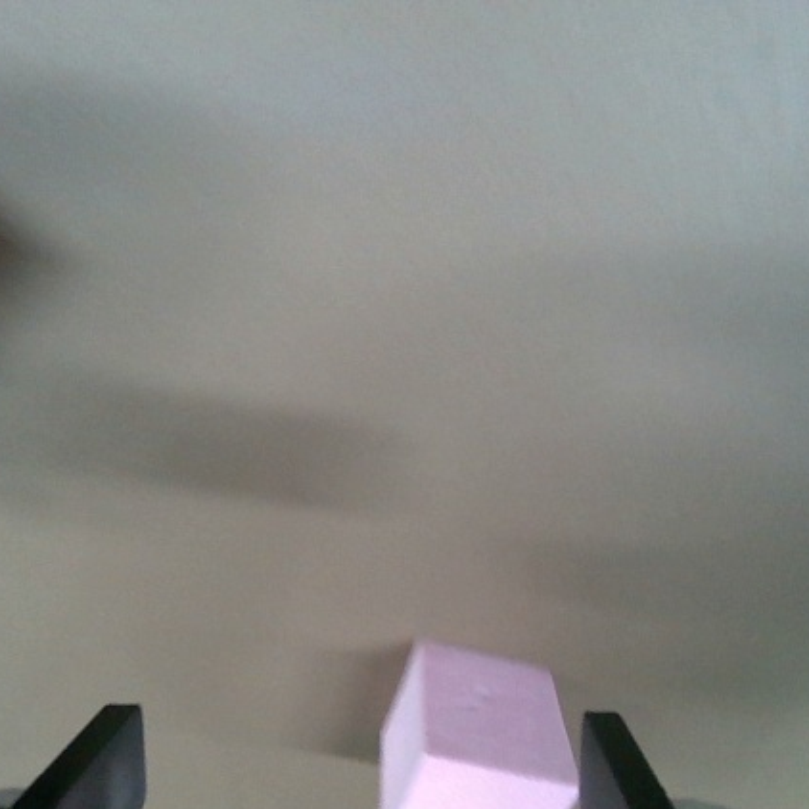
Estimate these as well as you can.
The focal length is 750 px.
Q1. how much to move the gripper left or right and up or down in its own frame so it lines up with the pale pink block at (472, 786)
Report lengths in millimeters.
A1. 32 to the right and 59 down

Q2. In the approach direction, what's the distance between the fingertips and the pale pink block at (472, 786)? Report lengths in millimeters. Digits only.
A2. 92

